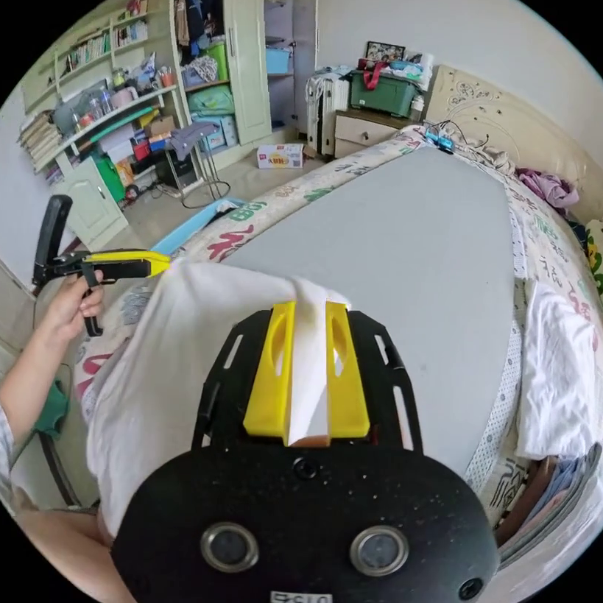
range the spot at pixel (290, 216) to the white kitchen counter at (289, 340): Can't see any white kitchen counter
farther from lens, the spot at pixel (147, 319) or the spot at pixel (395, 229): The spot at pixel (395, 229)
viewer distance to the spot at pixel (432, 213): 36.7 centimeters
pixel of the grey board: (411, 244)
